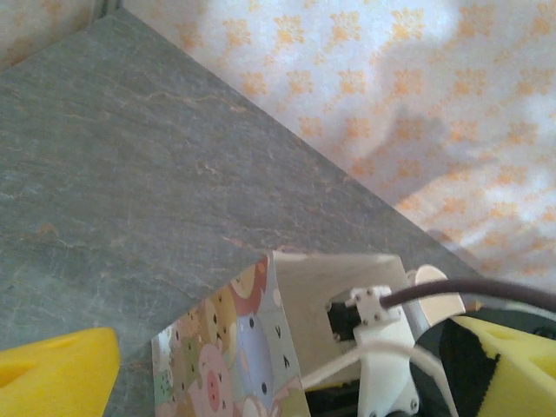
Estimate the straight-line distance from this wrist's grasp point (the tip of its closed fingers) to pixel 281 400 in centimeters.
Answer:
10.9

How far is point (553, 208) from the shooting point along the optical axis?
0.683 m

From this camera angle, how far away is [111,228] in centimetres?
42.2

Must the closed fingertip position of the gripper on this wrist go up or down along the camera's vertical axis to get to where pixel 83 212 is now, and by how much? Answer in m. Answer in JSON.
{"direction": "up", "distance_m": 0.031}

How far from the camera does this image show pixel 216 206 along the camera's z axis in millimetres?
524

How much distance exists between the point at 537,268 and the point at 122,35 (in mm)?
1024

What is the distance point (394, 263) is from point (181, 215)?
12.75 inches

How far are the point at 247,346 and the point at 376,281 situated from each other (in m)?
0.102

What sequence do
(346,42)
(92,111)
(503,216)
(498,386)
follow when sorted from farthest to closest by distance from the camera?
(503,216), (346,42), (92,111), (498,386)

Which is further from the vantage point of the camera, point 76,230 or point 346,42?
point 346,42

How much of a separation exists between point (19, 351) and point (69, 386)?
0.048ft

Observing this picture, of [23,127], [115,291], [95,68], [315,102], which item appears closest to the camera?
[115,291]

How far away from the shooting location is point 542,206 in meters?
0.687

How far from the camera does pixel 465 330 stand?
81 millimetres

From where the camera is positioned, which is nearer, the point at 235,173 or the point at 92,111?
the point at 92,111

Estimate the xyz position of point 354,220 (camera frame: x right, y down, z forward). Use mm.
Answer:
(164, 22, 692)

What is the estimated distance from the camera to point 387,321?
8.04 inches

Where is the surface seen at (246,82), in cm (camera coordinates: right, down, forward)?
(-5.4, -24.9, 67.1)

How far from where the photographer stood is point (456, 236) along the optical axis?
2.650ft

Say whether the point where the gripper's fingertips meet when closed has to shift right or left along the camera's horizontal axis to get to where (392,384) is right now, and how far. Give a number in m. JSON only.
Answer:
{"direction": "right", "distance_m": 0.070}

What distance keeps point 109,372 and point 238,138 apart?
0.560m

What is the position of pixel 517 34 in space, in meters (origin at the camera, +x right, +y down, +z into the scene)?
(0.359, -0.258, 0.500)

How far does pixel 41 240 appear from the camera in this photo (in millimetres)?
375

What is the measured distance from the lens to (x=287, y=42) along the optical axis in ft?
1.950

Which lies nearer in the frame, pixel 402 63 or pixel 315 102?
pixel 402 63

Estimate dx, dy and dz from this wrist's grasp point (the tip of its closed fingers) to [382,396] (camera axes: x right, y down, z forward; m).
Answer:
(0.062, 0.075, 0.104)

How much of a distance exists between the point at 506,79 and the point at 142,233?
0.604m
